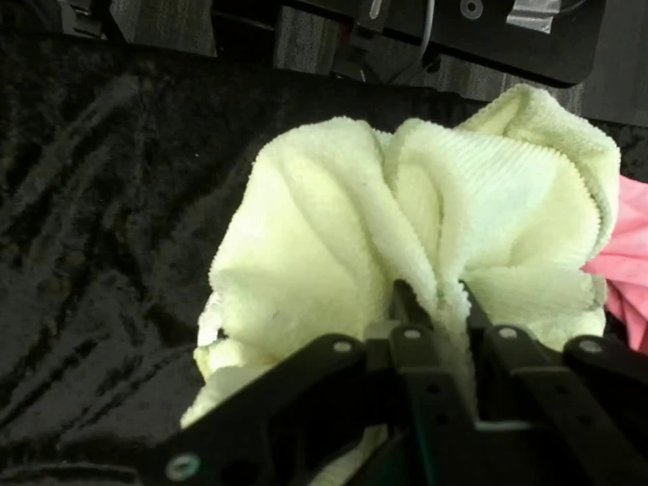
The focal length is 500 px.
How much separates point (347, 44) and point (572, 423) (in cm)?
33.5

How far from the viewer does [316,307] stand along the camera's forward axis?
0.505ft

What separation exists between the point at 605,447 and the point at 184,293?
0.313 metres

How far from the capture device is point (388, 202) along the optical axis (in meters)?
0.144

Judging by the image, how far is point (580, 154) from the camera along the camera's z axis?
14.5 centimetres

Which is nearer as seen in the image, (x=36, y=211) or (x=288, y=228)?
(x=288, y=228)

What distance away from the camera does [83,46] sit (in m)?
0.349

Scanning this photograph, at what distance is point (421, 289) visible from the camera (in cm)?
14.0

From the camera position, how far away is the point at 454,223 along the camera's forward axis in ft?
0.458

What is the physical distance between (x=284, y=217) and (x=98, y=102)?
0.255 meters

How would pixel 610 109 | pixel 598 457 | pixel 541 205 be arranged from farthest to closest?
pixel 610 109 > pixel 541 205 > pixel 598 457

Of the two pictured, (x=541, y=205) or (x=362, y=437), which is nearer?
(x=362, y=437)

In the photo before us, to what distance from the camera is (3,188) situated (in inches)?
13.43

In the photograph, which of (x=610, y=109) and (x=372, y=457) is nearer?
(x=372, y=457)

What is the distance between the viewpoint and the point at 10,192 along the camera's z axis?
0.342 metres

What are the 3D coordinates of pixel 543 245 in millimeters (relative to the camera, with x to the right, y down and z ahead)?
(65, 1, 145)

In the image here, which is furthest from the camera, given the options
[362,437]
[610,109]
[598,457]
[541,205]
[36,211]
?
[610,109]

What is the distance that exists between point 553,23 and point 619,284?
0.708 ft

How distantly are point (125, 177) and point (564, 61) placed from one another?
354 mm

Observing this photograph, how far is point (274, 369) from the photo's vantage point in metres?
0.112

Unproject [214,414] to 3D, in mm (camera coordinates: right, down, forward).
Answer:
(-21, 33, 97)

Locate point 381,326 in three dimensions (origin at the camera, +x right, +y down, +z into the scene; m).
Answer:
(0.016, 0.023, 0.136)

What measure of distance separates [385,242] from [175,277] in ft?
0.801
